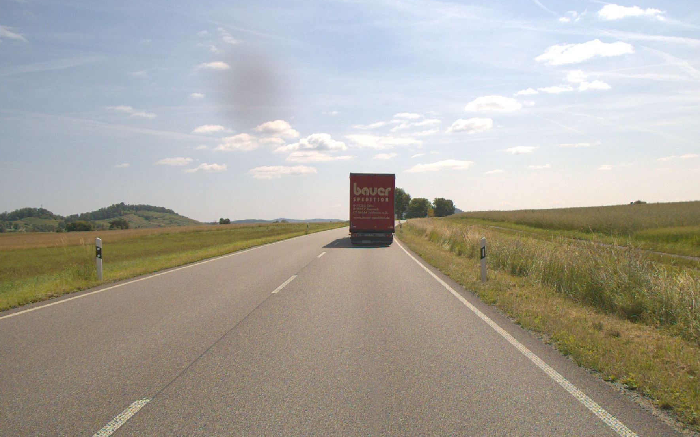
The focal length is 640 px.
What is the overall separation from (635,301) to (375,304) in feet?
14.1

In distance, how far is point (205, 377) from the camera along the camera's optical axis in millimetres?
6164

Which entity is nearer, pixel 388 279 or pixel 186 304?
pixel 186 304

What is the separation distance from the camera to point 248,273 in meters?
17.7

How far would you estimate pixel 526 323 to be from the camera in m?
9.45

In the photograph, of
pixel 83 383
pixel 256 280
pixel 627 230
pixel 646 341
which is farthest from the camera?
pixel 627 230

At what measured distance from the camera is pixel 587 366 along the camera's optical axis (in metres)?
6.79

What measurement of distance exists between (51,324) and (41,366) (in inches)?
120

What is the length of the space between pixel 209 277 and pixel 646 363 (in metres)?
12.2

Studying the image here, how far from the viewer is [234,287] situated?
1427cm

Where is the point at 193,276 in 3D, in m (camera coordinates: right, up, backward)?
(-4.18, -1.48, -17.17)

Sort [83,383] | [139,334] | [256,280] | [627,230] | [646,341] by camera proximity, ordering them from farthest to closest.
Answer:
[627,230] → [256,280] → [139,334] → [646,341] → [83,383]

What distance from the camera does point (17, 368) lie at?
21.9 ft

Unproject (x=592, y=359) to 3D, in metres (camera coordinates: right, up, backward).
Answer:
(2.67, -1.49, -6.95)

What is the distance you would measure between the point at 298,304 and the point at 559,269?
644 cm

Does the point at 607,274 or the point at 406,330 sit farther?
the point at 607,274

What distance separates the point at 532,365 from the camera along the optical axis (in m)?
6.72

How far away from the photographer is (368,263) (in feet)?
71.5

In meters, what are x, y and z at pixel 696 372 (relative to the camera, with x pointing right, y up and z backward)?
(3.51, -1.49, -6.36)

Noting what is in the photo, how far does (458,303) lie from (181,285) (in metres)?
6.71

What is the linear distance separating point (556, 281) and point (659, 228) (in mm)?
17285

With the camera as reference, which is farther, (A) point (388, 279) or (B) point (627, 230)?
(B) point (627, 230)

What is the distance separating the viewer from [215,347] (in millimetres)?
7549
